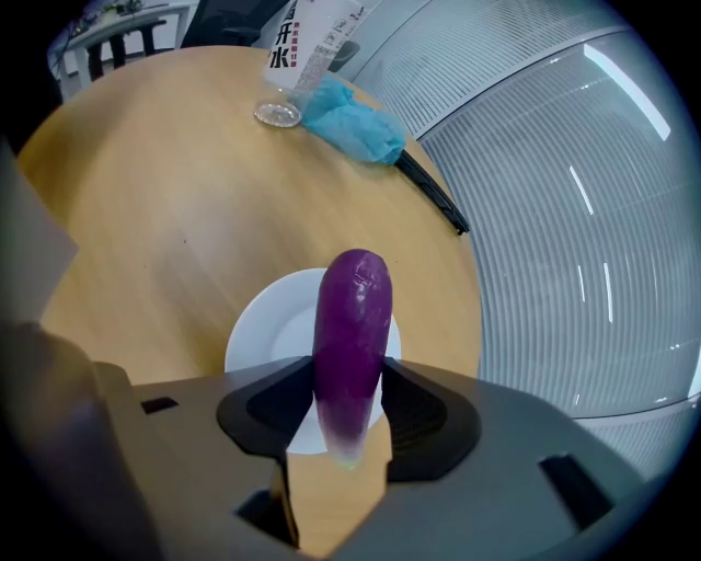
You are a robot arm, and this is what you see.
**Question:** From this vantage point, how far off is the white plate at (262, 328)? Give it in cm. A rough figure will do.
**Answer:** ~11 centimeters

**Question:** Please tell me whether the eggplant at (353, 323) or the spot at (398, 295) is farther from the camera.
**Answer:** The spot at (398, 295)

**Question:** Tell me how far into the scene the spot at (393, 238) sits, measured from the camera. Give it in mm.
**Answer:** ~230 millimeters

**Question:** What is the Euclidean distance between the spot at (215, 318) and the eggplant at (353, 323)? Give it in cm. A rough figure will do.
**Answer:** ~11 centimeters

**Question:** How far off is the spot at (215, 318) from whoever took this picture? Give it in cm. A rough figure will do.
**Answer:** ~10 centimeters

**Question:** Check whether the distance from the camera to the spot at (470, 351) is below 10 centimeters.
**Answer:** No

